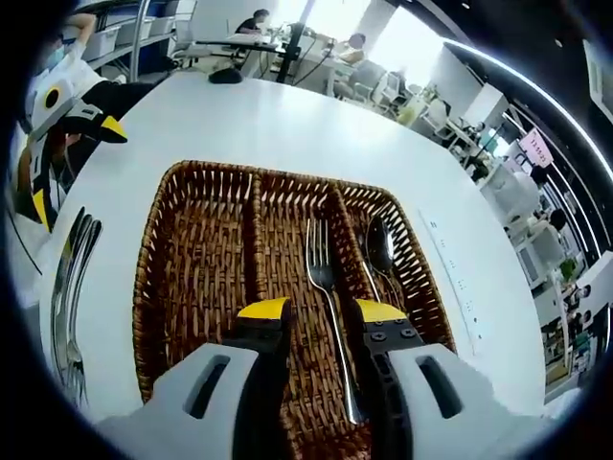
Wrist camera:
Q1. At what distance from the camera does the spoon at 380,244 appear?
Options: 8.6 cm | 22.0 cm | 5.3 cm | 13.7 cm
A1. 22.0 cm

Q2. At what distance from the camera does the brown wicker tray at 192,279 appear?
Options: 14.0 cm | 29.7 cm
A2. 14.0 cm

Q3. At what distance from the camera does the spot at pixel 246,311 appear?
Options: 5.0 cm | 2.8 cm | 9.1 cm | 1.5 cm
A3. 9.1 cm

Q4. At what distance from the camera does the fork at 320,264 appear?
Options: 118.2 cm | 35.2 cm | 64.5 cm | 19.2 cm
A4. 19.2 cm

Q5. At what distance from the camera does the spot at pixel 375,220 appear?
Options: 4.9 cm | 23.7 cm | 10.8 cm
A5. 23.7 cm

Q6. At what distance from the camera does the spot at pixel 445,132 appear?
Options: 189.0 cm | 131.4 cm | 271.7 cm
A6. 271.7 cm

